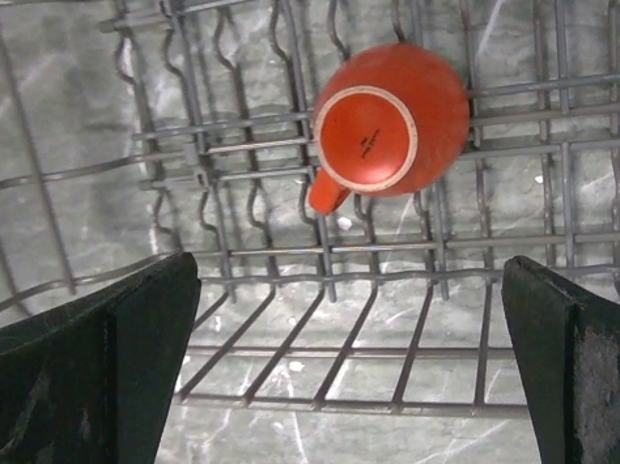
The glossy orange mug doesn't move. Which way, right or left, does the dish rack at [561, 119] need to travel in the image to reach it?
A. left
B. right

A.

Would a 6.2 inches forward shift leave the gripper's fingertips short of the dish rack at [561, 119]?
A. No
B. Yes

A.

